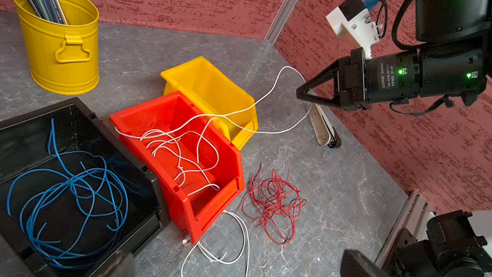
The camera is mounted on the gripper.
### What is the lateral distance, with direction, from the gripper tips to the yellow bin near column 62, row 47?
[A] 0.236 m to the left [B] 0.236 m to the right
[A]

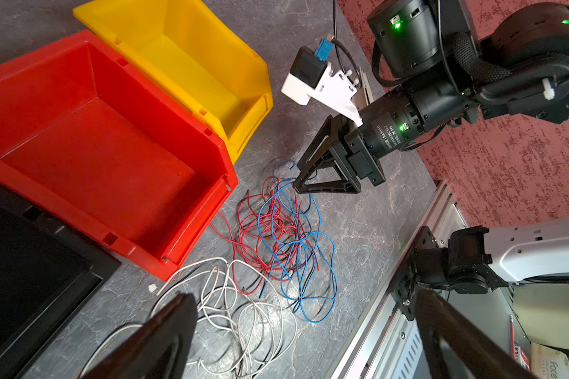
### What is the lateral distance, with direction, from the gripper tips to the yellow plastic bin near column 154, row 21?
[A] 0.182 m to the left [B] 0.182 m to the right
[A]

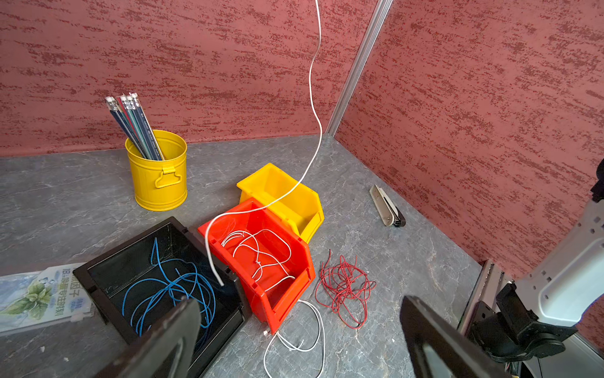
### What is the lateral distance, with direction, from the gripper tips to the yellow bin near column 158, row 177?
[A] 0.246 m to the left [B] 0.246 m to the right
[A]

